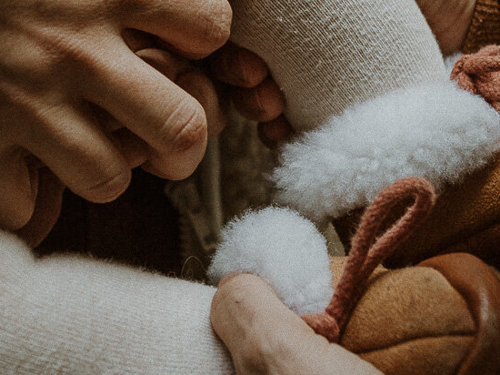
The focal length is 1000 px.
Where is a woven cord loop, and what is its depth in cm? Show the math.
Location: (375, 247)
Opposite edges: (319, 333), (417, 177)
Size in the image = sqrt((417 - 319)^2 + (333 - 177)^2) = 184 px
Real size: about 6.2 cm
Distance = focal length * real size / size in the image = 1000 * 6.2 / 184 = 33.7 cm
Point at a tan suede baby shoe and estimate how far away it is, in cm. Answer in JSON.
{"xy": [427, 317], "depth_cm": 32.0}
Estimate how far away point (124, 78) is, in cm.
33.2
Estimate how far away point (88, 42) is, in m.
0.330
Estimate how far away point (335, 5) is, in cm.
35.8
